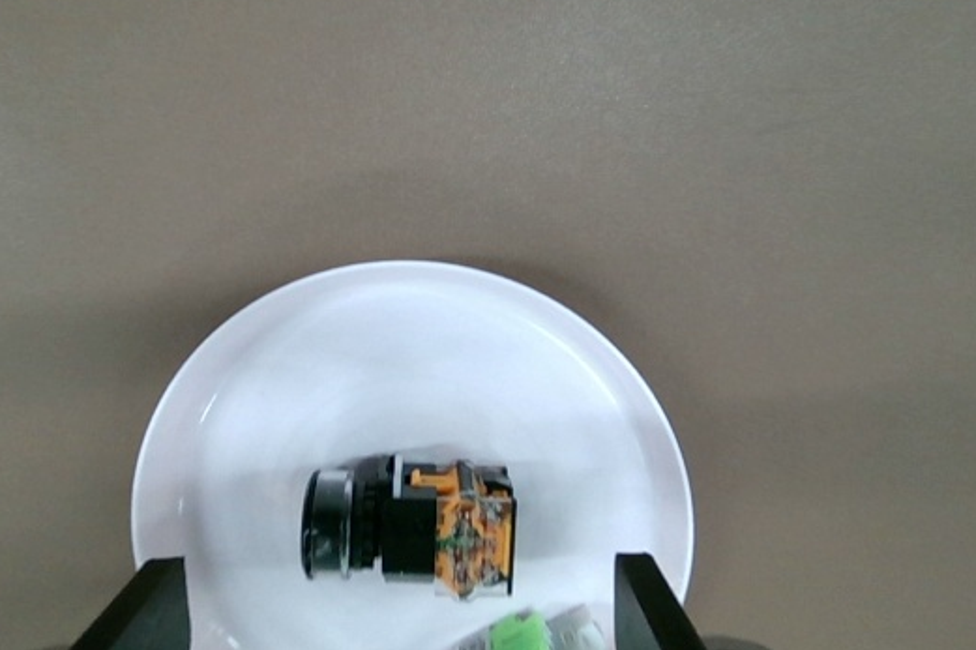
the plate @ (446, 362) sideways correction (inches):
right: 0.4
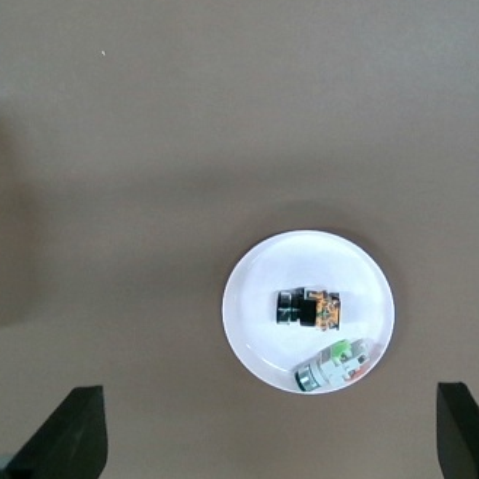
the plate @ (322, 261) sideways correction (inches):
right: 1.2
